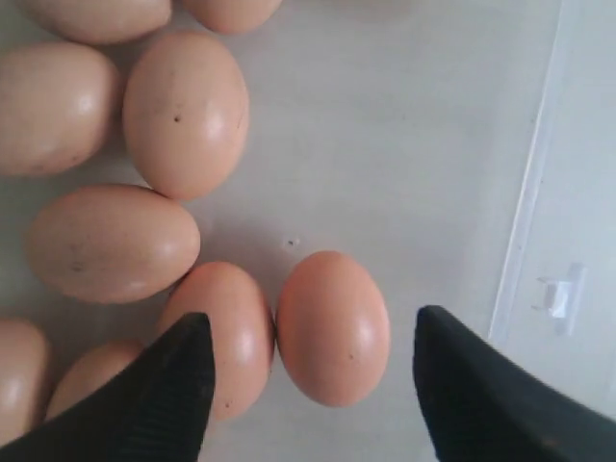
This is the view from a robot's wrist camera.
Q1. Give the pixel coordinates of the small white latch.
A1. 558,294

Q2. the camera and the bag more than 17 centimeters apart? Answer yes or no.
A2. No bag visible

